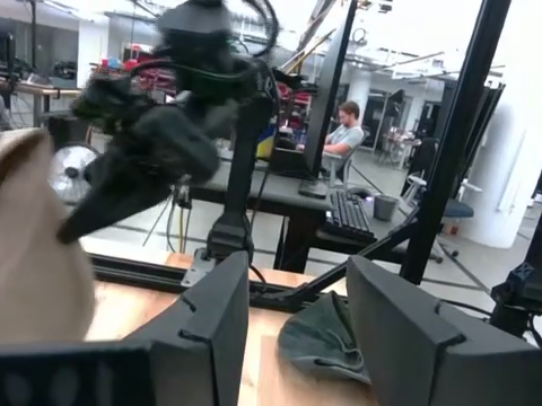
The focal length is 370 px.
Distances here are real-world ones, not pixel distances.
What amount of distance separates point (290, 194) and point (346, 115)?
2.763m

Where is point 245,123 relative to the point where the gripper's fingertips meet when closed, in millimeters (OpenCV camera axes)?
(-55, -162, 544)

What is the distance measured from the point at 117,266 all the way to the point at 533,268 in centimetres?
81.1

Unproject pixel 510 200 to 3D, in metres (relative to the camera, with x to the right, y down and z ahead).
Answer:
(2.446, -0.029, 3.706)

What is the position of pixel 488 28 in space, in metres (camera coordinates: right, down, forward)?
(0.361, -0.290, 0.605)

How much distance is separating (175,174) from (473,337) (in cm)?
24.0

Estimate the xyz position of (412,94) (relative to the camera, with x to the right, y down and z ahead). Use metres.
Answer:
(1.784, -1.373, 4.607)

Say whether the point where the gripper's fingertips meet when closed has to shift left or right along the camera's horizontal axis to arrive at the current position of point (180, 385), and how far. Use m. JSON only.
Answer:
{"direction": "left", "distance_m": 0.021}

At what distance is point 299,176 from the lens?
1.231 metres

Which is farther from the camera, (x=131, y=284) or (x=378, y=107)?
(x=378, y=107)

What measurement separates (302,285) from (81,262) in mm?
507

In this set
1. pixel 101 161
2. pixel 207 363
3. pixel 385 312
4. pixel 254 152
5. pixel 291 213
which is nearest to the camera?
pixel 207 363

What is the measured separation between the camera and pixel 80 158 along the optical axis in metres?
3.075

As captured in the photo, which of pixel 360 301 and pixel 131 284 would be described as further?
pixel 131 284

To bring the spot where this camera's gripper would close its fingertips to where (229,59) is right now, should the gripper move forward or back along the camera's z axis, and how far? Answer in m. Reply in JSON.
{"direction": "forward", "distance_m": 0.213}

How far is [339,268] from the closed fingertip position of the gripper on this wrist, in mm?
636

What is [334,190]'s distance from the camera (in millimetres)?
1395

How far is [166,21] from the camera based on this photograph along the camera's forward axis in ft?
0.955

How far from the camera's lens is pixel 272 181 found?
115.1 centimetres

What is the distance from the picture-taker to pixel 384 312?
0.079 metres

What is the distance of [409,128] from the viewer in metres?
4.664

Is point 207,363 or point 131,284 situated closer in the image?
point 207,363

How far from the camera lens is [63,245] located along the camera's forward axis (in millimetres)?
273

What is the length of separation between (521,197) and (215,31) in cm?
424.4

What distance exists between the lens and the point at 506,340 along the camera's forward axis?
0.061 metres

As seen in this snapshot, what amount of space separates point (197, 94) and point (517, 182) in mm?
4183

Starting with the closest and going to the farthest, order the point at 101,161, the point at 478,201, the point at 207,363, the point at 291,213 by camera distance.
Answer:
the point at 207,363 < the point at 101,161 < the point at 291,213 < the point at 478,201
